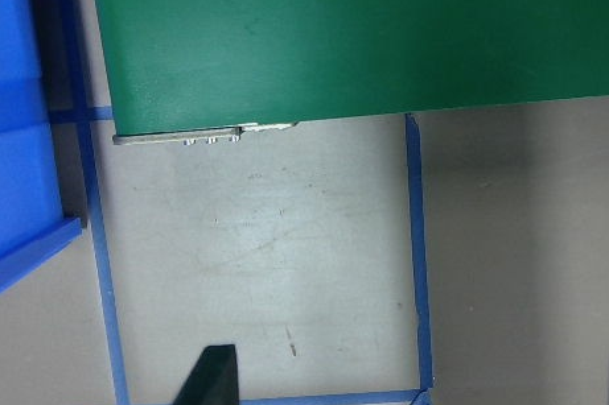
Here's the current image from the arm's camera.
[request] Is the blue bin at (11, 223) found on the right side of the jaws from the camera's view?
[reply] No.
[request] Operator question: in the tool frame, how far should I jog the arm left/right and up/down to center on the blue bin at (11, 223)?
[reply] It's 249mm left and 23mm down in the gripper's frame.
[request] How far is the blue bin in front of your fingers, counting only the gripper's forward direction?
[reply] Around 223mm to go.
